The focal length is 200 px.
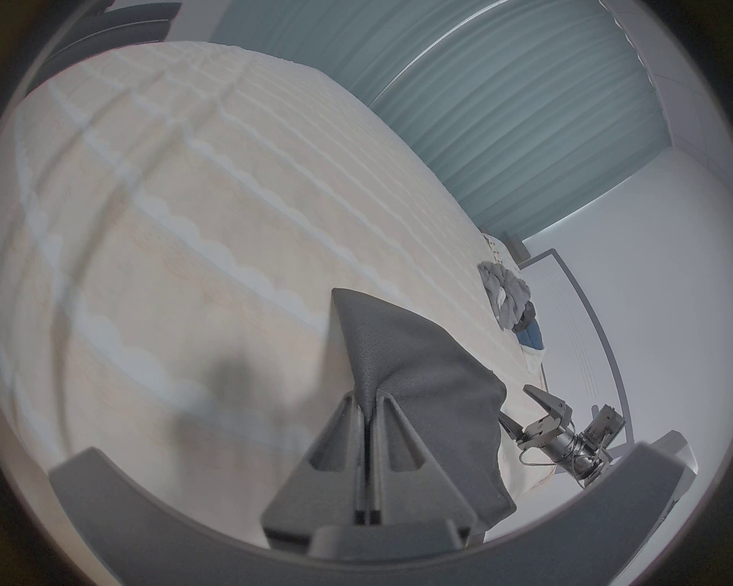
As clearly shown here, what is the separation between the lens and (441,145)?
115.6cm

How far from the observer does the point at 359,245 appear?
8.22 inches

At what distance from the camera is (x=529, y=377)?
603 millimetres

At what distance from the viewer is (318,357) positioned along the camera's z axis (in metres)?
0.125

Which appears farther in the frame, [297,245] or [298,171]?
[298,171]

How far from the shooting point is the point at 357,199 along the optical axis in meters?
0.249

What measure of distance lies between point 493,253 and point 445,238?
36.98 inches

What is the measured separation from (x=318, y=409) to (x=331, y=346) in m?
0.043

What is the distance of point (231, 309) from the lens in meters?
0.100

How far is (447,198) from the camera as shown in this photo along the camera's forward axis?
34.04 inches

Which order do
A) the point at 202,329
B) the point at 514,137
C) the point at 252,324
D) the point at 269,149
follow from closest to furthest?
the point at 202,329, the point at 252,324, the point at 269,149, the point at 514,137

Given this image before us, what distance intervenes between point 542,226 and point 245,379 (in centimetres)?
223.4

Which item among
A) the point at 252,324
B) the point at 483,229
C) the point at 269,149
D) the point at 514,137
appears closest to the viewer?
the point at 252,324

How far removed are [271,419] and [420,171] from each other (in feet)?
2.906

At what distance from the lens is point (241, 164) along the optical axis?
0.143 m

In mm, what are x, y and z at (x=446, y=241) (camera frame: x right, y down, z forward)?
(202, -129, 459)

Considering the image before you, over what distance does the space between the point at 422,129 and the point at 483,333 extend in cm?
143.8

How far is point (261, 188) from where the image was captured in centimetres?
14.9

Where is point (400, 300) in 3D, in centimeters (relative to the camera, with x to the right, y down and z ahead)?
(3.9, 0.8, 21.6)

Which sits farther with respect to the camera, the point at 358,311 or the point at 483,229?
the point at 483,229

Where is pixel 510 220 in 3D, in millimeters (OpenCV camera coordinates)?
(1288, -650, 1454)

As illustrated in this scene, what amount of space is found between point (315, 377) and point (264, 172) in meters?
0.185
